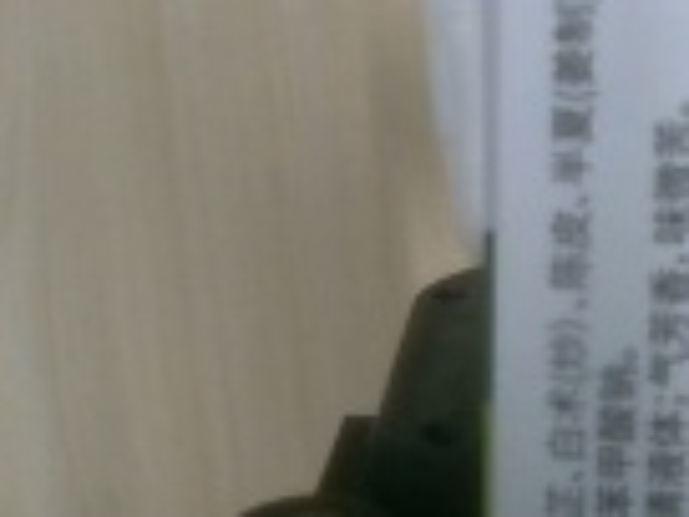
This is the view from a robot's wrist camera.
Q: Find the depth of the spot at 154,93. Use centimeters. Leave out the unit.
A: 28.6
Q: Would you say the spot at 88,43 sits under 50 cm away from the camera?
A: Yep
Q: distance from the spot at 154,93 to the spot at 93,337 (centimeters)? Leave out the unit.
A: 6.3
Q: Could you estimate how far the spot at 534,210 is from the camera (centimeters)? Leave out the unit.
A: 6.0
